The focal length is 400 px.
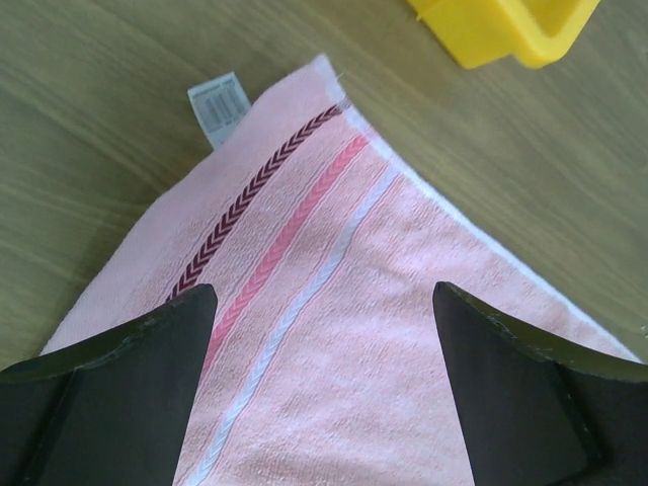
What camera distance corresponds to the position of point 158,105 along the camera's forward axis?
18.6 centimetres

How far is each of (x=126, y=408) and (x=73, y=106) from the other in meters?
0.147

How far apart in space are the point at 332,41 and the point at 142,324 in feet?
0.600

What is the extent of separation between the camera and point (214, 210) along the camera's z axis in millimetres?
198

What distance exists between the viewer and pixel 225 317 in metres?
0.203

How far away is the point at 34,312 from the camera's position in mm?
172

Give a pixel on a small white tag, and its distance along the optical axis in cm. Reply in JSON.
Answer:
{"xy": [220, 107], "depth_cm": 19.7}

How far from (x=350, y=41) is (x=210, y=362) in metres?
0.191

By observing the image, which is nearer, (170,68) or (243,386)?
(170,68)

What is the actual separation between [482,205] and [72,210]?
0.773 ft

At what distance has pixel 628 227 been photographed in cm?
32.1

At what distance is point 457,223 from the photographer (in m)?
0.254

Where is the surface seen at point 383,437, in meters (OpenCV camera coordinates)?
(0.037, 0.124, 0.242)

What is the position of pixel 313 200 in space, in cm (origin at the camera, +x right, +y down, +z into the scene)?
(-0.6, -2.2, 21.8)

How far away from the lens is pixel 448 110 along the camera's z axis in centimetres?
24.8

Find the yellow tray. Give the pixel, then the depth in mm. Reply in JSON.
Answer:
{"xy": [506, 30], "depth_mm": 192}

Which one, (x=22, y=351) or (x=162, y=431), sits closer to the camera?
(x=162, y=431)

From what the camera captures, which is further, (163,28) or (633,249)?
(633,249)

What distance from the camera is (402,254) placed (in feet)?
0.788
